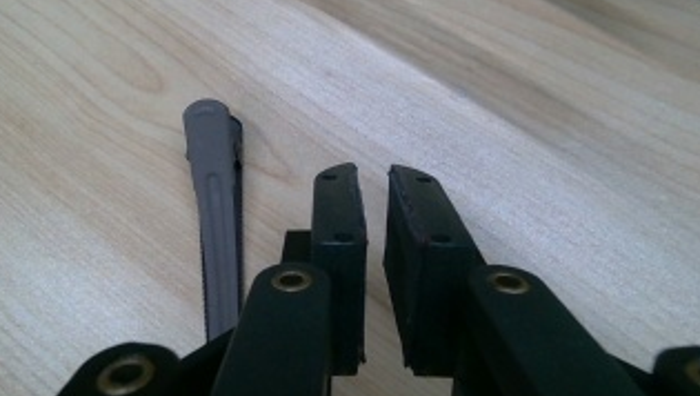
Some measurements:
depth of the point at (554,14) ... 14 centimeters.
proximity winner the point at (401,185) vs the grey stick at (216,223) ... The point at (401,185).
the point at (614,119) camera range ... 13 centimeters.
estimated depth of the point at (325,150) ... 13 centimeters.
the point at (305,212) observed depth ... 13 centimeters.
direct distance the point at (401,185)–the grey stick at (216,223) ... 5 centimeters.
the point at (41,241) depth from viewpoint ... 13 centimeters.
